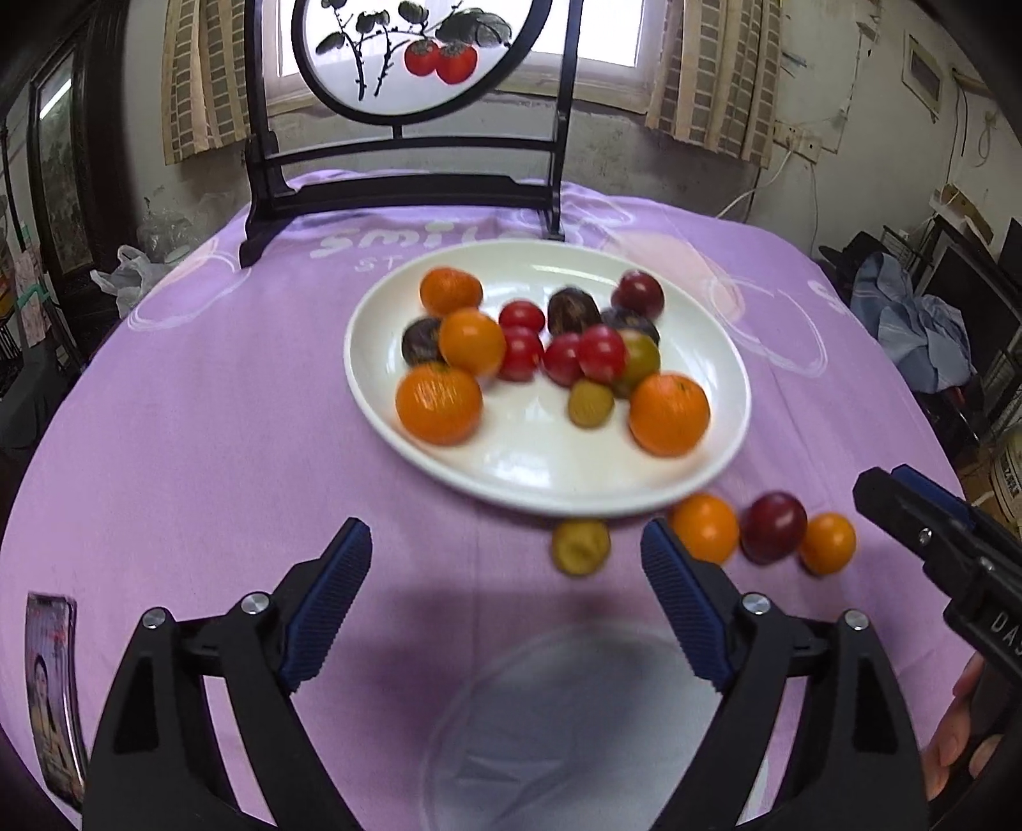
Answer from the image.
Measured across, the red tomato at (600, 351) comes to 26 millimetres.
A string stretched from the bench at (191, 415) to the red tomato at (600, 351) would measure 263 millimetres.
